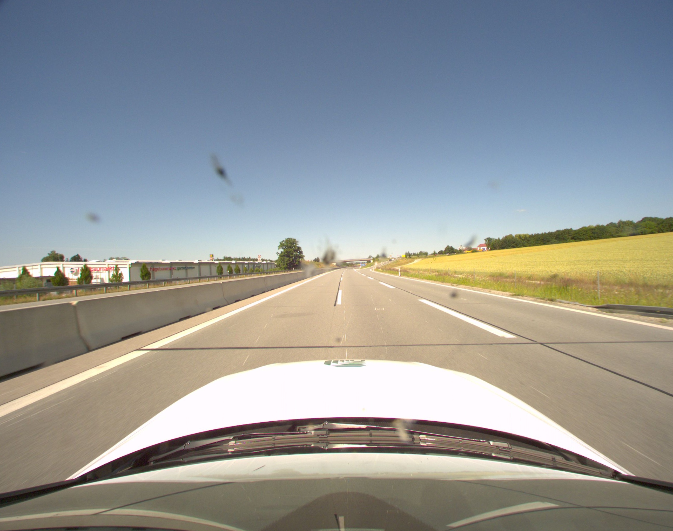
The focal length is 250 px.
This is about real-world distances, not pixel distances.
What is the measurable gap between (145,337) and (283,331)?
10.5ft

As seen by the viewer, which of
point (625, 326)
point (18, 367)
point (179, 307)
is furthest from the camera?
point (179, 307)

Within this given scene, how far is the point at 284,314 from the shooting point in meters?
8.11

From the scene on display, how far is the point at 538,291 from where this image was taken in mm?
13054

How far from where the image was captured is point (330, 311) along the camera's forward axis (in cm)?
844

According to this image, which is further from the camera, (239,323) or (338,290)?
(338,290)

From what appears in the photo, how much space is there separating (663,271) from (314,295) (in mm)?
28027

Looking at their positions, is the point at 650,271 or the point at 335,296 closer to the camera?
the point at 335,296

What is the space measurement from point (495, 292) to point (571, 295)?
299 centimetres

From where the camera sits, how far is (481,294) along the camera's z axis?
41.3 ft

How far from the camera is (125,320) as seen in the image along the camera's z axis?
19.7 ft

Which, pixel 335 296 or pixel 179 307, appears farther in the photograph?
pixel 335 296

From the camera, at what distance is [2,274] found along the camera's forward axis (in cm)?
7522

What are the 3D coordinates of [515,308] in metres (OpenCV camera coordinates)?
(5.84, 1.48, 8.42)

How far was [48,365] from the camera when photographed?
14.0 ft

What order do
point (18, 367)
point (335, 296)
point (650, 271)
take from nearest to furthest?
1. point (18, 367)
2. point (335, 296)
3. point (650, 271)

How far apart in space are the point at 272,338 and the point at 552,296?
525 inches

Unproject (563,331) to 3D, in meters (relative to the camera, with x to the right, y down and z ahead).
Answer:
(4.91, 1.47, 5.56)

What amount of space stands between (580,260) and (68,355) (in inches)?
2381

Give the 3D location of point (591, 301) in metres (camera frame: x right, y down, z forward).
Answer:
(10.17, 1.50, 10.25)

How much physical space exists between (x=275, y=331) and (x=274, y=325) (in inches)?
27.3

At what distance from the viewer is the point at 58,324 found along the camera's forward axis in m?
4.64

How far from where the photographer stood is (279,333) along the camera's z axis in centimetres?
575
